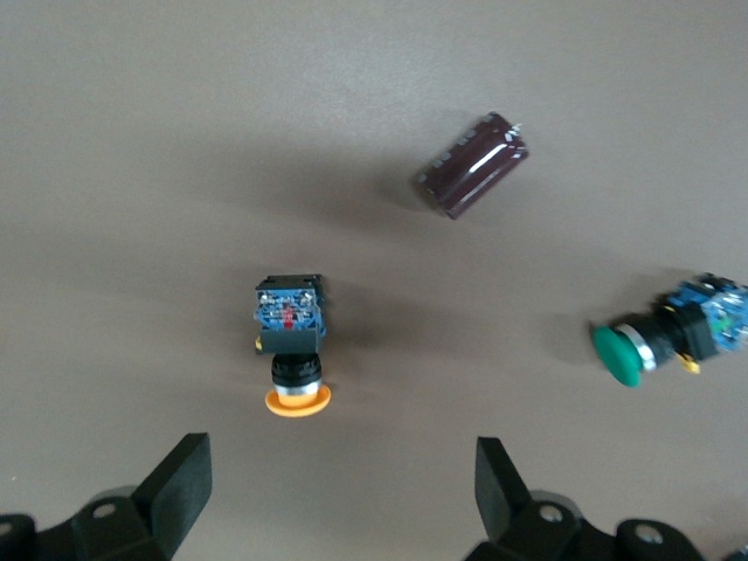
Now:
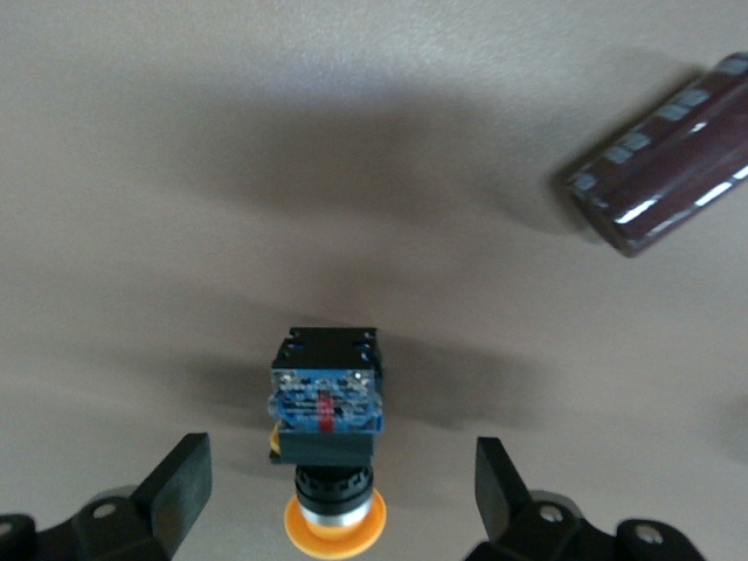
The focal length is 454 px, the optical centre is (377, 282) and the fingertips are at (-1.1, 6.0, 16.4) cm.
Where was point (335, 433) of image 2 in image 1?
[293, 330]
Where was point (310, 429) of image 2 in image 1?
[279, 328]
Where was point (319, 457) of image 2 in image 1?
[285, 347]
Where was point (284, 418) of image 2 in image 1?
[263, 322]
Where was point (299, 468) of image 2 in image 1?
[274, 359]
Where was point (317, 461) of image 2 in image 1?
[284, 350]
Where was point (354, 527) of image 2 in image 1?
[309, 397]
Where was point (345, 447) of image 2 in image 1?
[300, 340]
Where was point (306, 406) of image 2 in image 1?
[276, 313]
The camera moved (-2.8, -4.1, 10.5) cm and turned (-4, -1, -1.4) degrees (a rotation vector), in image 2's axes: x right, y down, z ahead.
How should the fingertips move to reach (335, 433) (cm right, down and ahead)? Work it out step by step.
Same point in image 1: (293, 330)
Lens distortion: small
With the camera's turn undone = (293, 330) rotated by (4, 1, 1.4) degrees = (301, 296)
Parallax in y = 296 - 433 = -137 px
Pixels from centre = 296 - 282 = 14 px
Depth = (focal length · move down - pixels from centre · move ahead) / parallax = (454 · (-4.1) - 14 · 10.5) / (-137) = (-1861.4 - 147) / (-137) = -2008.4 / (-137) = 14.7 cm
Right of the camera = (x - centre x) · depth / focal length = (335 - 377) · 14.7 / 454 = -1.4 cm
Down from the camera = (y - centre y) · depth / focal length = (433 - 282) · 14.7 / 454 = 4.9 cm
Offset = (right, down, depth) - fingertips = (-1.4, 4.9, 14.7) - (-1.1, 6.0, 16.4) = (-0.3, -1.1, -1.7) cm
Between the fingers? maybe
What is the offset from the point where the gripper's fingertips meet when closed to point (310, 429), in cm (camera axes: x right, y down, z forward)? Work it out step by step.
Same point in image 1: (279, 328)
Lens distortion: small
With the camera's turn undone = (279, 328) rotated by (4, 1, 1.4) degrees = (287, 294)
Parallax in y = 294 - 429 = -135 px
Pixels from centre = 294 - 282 = 12 px
Depth = (focal length · move down - pixels from centre · move ahead) / parallax = (454 · (-4.1) - 12 · 10.5) / (-135) = (-1861.4 - 126) / (-135) = -1987.4 / (-135) = 14.7 cm
Right of the camera = (x - centre x) · depth / focal length = (310 - 377) · 14.7 / 454 = -2.2 cm
Down from the camera = (y - centre y) · depth / focal length = (429 - 282) · 14.7 / 454 = 4.8 cm
Offset = (right, down, depth) - fingertips = (-2.2, 4.8, 14.7) - (-1.1, 6.0, 16.4) = (-1.1, -1.2, -1.7) cm
Between the fingers? maybe
